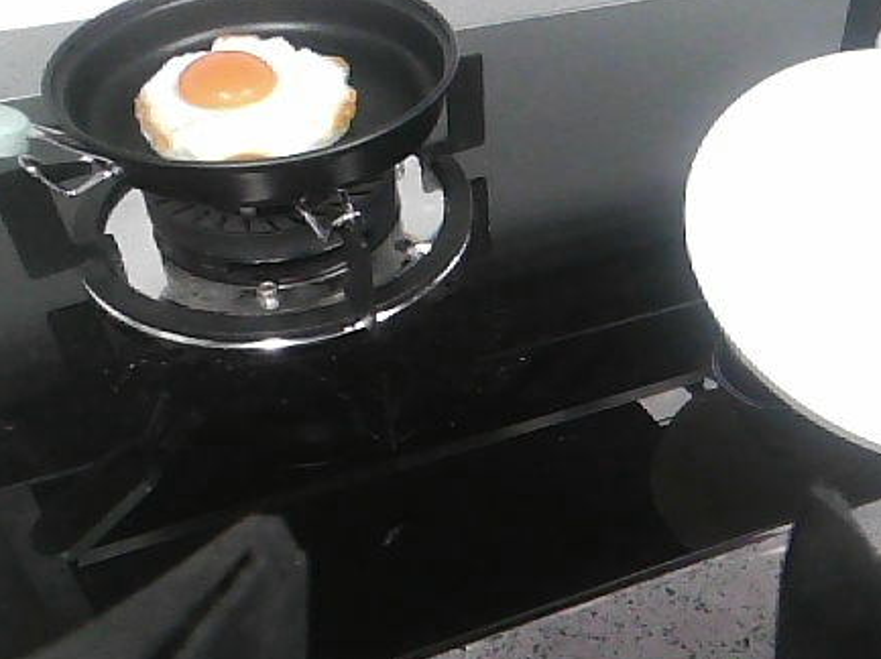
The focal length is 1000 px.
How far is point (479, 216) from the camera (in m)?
0.48
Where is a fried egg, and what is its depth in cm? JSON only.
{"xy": [251, 96], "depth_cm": 41.3}
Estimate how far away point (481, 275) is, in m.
0.45
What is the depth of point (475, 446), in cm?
37.6
